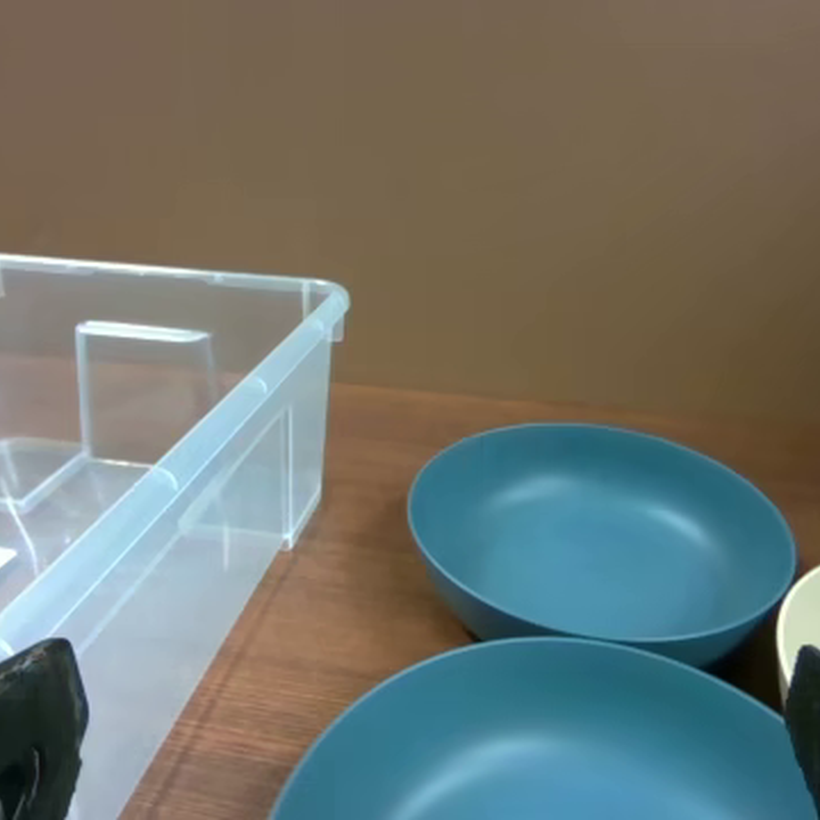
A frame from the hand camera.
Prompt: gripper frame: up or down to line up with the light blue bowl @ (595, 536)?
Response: You'd move down.

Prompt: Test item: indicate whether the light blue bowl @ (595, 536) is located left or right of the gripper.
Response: Right, I think.

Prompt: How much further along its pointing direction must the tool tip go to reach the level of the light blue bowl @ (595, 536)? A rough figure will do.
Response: That'd be 30 centimetres.

